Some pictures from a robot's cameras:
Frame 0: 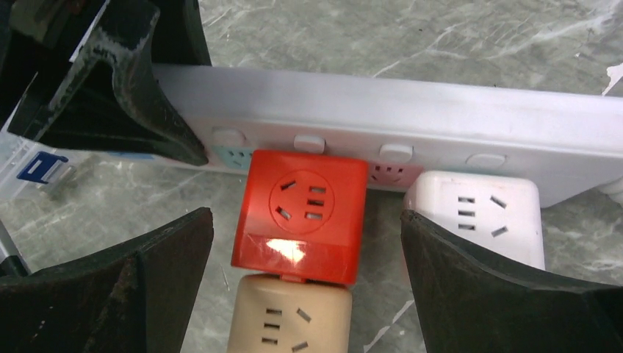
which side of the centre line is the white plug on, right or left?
right
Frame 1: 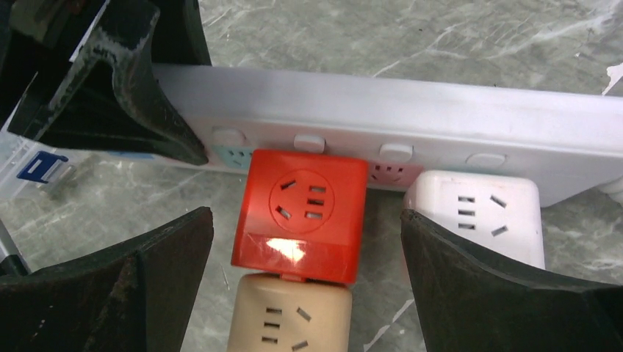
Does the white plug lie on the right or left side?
right
